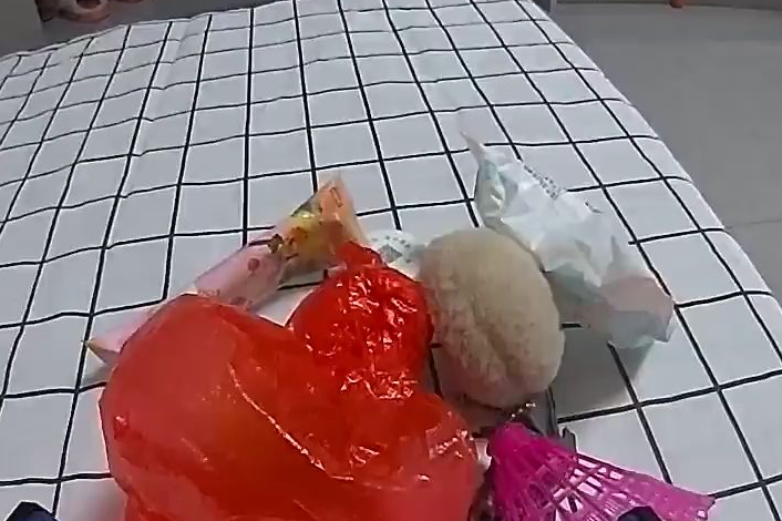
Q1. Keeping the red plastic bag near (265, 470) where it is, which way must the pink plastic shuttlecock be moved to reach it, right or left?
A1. left

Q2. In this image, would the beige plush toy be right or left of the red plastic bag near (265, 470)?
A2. right

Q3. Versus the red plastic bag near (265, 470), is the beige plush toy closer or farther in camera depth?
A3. farther

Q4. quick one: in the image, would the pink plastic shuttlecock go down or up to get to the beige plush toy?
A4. up

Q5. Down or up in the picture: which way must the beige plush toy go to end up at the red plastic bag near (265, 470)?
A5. down

